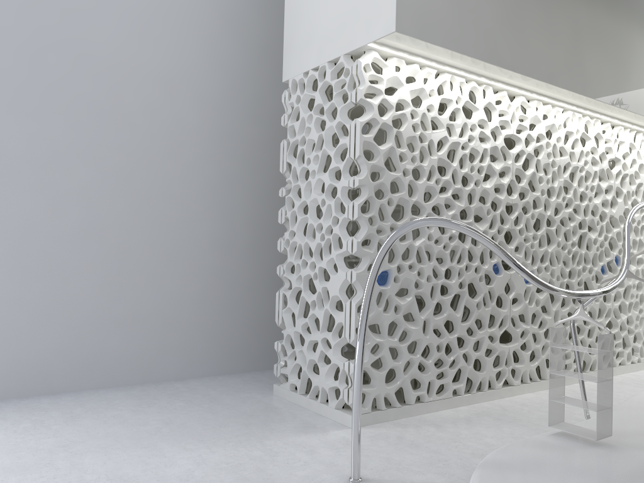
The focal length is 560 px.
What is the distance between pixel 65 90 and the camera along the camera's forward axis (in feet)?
17.6

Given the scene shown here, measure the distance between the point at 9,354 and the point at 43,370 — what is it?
13.3 inches

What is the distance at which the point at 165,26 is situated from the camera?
594 centimetres

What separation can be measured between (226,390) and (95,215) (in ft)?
7.16

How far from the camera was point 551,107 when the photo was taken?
6114 mm

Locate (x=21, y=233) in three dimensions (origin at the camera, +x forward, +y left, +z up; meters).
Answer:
(5.15, 2.78, 0.07)

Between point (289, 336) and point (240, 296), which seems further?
point (240, 296)

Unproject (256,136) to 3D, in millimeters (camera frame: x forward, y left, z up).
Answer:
(6566, 774, 1240)

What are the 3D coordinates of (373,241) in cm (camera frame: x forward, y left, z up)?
(467, -43, 0)

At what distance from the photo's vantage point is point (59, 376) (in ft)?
17.5

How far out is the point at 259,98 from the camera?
6.59 meters

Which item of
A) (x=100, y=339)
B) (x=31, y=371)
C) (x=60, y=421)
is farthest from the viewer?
(x=100, y=339)

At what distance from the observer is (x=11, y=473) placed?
3426 mm

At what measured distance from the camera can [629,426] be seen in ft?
14.0

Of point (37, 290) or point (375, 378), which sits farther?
point (37, 290)

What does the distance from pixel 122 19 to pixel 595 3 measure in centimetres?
494

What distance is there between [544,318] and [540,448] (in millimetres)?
2576

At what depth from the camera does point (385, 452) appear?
398 centimetres

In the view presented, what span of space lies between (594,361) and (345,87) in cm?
453

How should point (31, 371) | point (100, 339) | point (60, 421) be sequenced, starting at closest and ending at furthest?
point (60, 421), point (31, 371), point (100, 339)

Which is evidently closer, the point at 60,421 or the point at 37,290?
the point at 60,421

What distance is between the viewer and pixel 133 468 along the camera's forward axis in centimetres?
355

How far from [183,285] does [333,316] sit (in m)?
2.06
